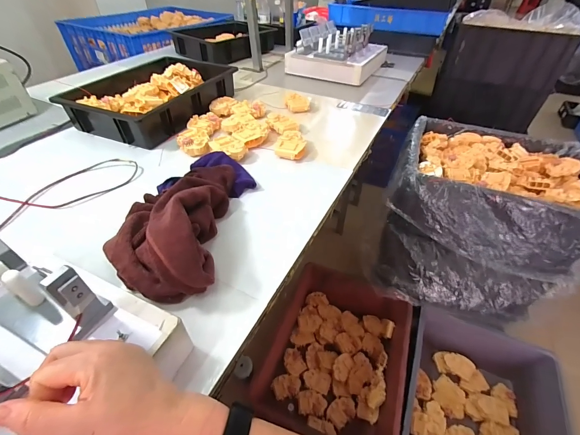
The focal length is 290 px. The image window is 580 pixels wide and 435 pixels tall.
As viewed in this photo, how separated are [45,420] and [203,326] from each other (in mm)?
193

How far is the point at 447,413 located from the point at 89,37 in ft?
7.133

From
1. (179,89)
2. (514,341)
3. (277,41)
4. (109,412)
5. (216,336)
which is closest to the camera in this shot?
(109,412)

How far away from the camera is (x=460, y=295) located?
0.893 metres

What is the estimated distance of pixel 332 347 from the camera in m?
1.074

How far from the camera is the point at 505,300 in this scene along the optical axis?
0.864 meters

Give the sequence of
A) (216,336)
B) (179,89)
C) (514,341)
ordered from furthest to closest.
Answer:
(514,341)
(179,89)
(216,336)

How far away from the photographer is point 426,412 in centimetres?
92.4

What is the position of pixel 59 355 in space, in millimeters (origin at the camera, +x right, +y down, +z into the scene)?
(-192, 115, 238)

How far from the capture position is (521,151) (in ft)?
3.106

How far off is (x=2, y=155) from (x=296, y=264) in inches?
31.28

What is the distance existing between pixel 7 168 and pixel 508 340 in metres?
1.544

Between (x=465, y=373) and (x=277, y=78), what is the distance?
1.302 metres

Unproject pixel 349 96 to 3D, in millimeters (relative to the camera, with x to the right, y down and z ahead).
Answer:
(228, -461, 1096)

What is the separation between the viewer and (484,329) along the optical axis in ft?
3.201

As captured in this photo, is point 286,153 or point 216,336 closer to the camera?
point 216,336

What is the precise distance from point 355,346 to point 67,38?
6.411 feet

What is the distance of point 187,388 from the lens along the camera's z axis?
0.341 m

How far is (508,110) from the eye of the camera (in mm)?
1446

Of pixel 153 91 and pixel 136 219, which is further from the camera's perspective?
pixel 153 91

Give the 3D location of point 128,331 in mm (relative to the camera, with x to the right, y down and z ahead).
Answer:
(-175, 123, 311)

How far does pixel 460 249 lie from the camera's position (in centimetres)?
80.0

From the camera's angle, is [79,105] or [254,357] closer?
[79,105]
